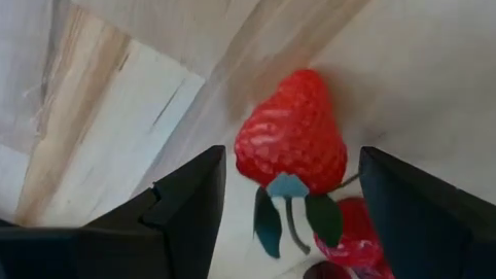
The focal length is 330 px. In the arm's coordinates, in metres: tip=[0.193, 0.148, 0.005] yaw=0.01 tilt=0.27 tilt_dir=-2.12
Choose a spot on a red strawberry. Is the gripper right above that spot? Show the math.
Red strawberry: pixel (290, 136)
Where the gripper would land: (294, 160)
Error right in the picture ≈ -0.001 m
Error up in the picture ≈ 0.018 m
Picture right, in the arm's axes = (cos(yaw), sin(yaw)) = (cos(0.01), sin(0.01)) = (1.000, 0.010)
Picture up, in the arm's axes = (-sin(yaw), cos(yaw)) = (-0.010, 1.000)
Move = error right · picture right + error up · picture up = -0.001 · (1.000, 0.010) + 0.018 · (-0.010, 1.000) = (-0.001, 0.018) m
Goal = tip + move = (0.193, 0.148) + (-0.001, 0.018) = (0.192, 0.166) m
Distance to move = √((-0.001)² + 0.018²) = 0.018 m
Lined up (within 0.02 m)? 0.018 < 0.02, so yes
